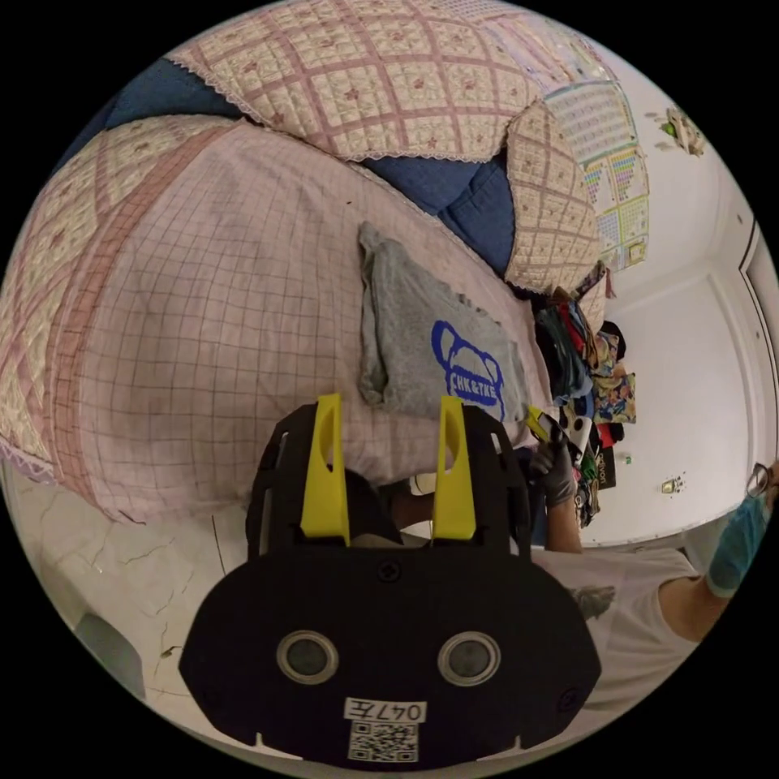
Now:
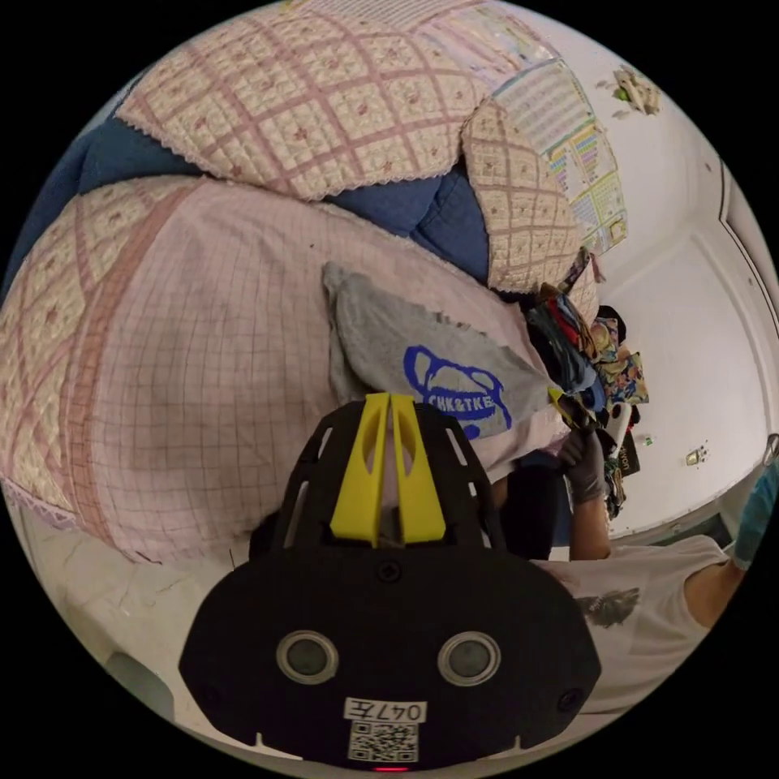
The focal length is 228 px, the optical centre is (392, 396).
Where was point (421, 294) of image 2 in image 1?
[447, 273]
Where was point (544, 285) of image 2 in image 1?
[558, 289]
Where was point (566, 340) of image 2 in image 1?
[572, 346]
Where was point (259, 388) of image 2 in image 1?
[287, 334]
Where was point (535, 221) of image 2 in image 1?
[562, 226]
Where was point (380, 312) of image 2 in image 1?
[410, 282]
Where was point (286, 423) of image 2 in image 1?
[312, 377]
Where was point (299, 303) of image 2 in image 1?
[334, 255]
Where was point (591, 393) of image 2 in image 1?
[585, 402]
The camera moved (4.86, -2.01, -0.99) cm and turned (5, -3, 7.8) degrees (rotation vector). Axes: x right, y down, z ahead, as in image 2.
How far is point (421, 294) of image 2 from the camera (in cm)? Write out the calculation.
In image 1: (447, 273)
Lens distortion: too large to triangulate
Depth by eye: about 52.1 cm
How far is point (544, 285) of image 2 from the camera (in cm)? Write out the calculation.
In image 1: (558, 289)
Lens distortion: too large to triangulate
Depth by eye: about 90.1 cm
